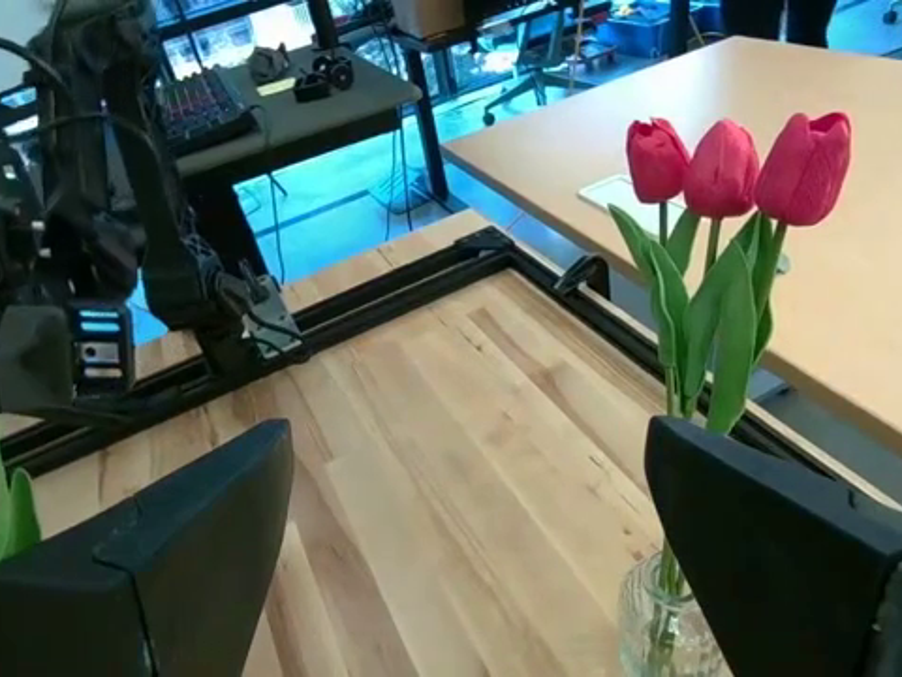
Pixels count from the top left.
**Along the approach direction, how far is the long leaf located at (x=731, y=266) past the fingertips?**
18.8 cm more.

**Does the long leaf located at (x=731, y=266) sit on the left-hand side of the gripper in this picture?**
No

